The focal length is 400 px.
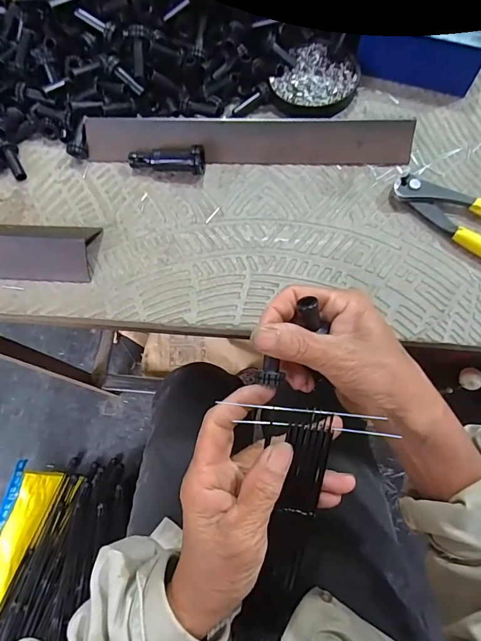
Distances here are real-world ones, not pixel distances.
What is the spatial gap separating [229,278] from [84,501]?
81.6 cm

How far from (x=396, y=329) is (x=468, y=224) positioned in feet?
0.380

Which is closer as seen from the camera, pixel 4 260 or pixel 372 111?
pixel 4 260

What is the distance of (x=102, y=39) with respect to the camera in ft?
1.186

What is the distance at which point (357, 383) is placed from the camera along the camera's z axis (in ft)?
0.745

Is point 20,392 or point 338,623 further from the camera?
point 20,392

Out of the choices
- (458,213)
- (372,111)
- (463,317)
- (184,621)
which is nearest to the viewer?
(184,621)

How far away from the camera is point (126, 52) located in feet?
1.167

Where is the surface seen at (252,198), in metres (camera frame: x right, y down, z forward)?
(0.010, -0.106, 0.344)

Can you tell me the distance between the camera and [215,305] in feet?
1.026

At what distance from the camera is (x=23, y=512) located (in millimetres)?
984

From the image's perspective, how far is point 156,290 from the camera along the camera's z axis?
1.052 ft

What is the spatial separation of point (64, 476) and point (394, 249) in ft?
3.344

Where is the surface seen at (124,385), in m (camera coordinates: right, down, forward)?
(-0.290, 0.162, 0.991)

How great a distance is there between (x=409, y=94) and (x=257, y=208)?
0.634 feet

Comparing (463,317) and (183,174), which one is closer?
(463,317)

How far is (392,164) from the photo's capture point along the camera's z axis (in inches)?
13.76

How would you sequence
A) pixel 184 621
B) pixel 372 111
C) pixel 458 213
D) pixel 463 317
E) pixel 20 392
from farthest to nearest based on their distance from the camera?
pixel 20 392 → pixel 372 111 → pixel 458 213 → pixel 463 317 → pixel 184 621

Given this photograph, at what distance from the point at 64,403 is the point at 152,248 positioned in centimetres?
95.3

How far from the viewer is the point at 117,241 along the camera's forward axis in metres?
0.337

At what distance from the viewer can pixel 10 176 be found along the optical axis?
36.5 centimetres

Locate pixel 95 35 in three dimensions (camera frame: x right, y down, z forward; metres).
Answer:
(-0.132, -0.260, 0.362)

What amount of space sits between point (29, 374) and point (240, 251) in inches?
41.25
